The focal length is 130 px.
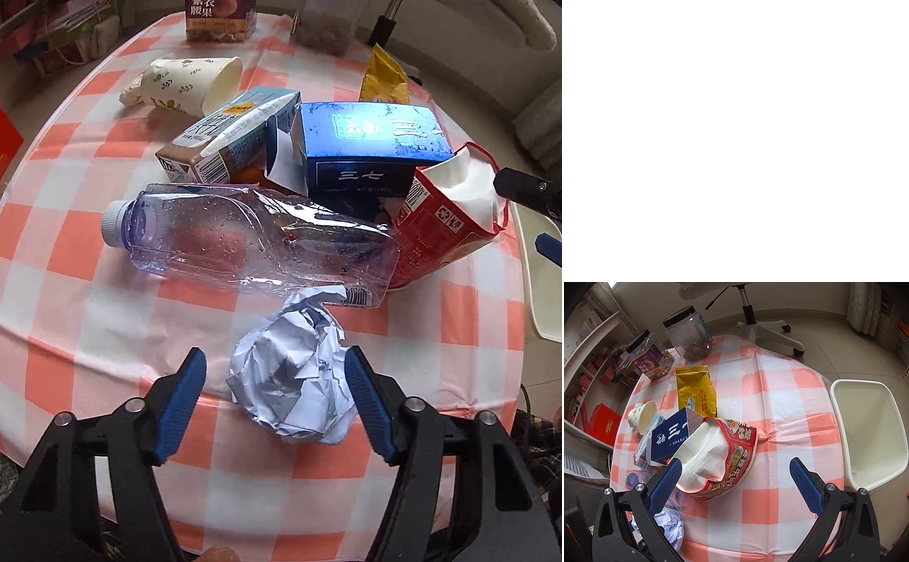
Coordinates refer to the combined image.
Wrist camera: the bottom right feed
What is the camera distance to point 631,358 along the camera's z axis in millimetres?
276

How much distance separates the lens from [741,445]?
155 mm

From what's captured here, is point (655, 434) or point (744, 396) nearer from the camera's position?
point (655, 434)

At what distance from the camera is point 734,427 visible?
161mm

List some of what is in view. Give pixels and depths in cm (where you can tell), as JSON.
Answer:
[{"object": "noodle bowl", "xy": [723, 460], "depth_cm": 12.5}, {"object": "white bin", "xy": [870, 437]}, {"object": "red box", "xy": [605, 424]}]

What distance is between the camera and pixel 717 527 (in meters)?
0.161

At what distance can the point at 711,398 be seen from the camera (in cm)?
21.6

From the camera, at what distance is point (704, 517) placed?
0.174 m

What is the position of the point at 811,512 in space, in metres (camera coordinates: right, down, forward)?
(0.108, 0.130, 0.138)

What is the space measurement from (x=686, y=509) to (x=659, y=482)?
0.164 metres

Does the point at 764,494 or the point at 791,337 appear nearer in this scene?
the point at 764,494

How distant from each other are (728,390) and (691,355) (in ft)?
0.631

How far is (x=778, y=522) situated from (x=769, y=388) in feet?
0.757

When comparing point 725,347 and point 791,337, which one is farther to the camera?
point 791,337

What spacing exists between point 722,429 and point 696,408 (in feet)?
0.374

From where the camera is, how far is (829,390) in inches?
8.62

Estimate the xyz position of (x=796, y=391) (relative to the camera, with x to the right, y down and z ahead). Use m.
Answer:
(0.112, -0.059, 0.225)

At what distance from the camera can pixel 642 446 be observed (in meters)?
0.214
